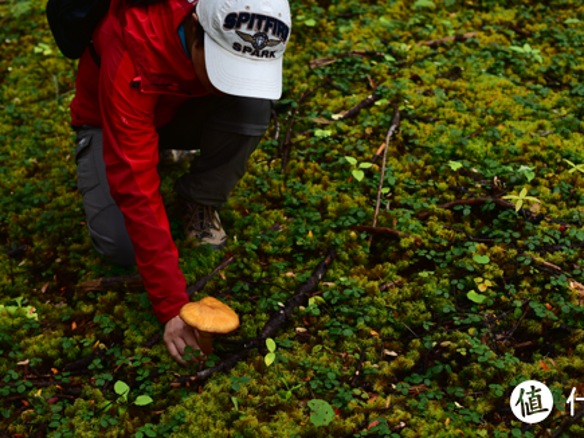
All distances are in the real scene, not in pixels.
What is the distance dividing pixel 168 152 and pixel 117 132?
5.53ft

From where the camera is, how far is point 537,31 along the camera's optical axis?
612 centimetres

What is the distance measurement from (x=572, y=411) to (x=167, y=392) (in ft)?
7.62

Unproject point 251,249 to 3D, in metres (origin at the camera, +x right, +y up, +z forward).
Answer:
(-0.31, -0.23, 3.90)

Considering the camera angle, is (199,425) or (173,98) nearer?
(199,425)

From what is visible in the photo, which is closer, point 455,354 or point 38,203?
point 455,354

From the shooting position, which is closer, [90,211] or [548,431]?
[548,431]

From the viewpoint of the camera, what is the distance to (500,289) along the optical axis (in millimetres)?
3438

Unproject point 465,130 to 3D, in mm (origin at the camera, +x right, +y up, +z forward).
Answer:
(1646, 835, 4732)

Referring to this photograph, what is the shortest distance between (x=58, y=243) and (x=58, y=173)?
88 centimetres

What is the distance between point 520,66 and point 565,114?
0.94 metres

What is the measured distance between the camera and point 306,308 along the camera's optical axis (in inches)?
135

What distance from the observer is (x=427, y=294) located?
346cm

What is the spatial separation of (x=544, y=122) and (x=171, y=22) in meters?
3.62

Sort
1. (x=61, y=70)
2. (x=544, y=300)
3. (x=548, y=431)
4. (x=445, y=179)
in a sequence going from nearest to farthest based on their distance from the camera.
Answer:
1. (x=548, y=431)
2. (x=544, y=300)
3. (x=445, y=179)
4. (x=61, y=70)

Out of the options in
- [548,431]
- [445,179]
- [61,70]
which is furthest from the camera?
[61,70]

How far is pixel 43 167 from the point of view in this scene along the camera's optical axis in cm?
492

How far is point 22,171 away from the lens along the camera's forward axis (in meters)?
4.84

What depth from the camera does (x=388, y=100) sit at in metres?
5.18

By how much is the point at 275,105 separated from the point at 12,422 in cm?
357

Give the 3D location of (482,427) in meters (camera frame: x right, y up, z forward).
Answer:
(1.04, -1.13, 2.70)

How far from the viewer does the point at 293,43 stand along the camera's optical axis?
6.15 metres

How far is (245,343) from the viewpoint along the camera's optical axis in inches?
129
